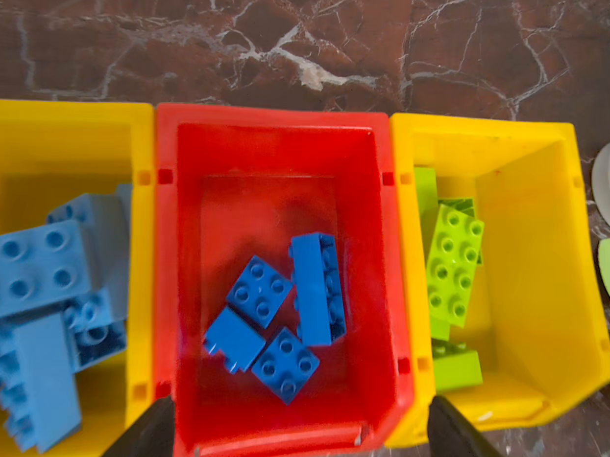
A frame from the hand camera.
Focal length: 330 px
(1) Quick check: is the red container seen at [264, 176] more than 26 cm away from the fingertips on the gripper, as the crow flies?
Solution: nope
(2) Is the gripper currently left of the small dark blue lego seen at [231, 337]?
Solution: nope
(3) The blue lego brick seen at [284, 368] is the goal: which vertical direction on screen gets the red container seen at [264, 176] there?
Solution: down
